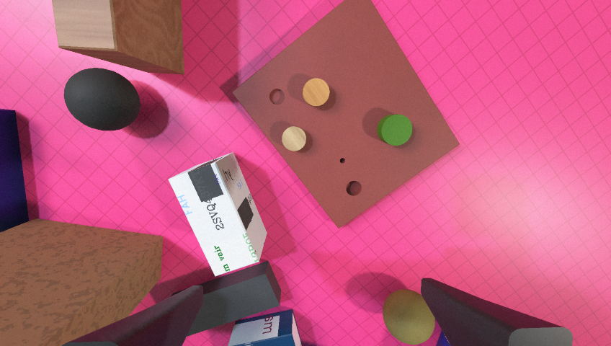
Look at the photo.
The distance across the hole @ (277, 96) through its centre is 1.1 cm.
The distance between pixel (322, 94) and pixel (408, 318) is 17.6 cm.
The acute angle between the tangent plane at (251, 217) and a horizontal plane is 90 deg.
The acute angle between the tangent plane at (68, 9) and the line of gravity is 90 deg.
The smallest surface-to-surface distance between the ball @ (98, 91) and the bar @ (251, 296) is 13.7 cm.
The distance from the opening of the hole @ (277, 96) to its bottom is 0.4 cm.
